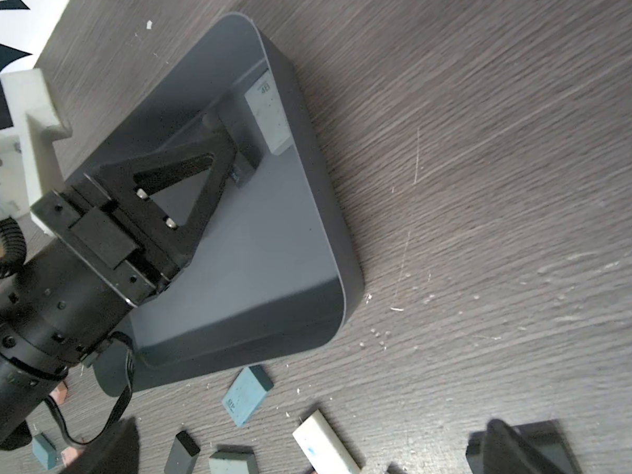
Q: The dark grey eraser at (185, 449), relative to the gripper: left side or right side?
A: Left
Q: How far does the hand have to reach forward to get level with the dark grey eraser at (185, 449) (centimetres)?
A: 13.8 centimetres
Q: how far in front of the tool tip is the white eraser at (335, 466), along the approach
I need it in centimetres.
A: 8.0 centimetres
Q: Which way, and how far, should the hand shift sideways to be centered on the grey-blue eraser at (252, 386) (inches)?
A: Left 2.0 inches
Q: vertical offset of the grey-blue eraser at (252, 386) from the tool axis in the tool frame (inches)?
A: Down 4.9 inches
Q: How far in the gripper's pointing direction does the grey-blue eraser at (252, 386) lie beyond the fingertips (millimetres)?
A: 126 millimetres
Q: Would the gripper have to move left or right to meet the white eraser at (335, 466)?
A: Right
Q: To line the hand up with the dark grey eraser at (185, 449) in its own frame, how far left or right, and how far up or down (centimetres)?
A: Left 11.9 centimetres and down 21.3 centimetres
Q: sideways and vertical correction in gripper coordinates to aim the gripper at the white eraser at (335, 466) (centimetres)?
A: Right 1.1 centimetres and down 14.1 centimetres
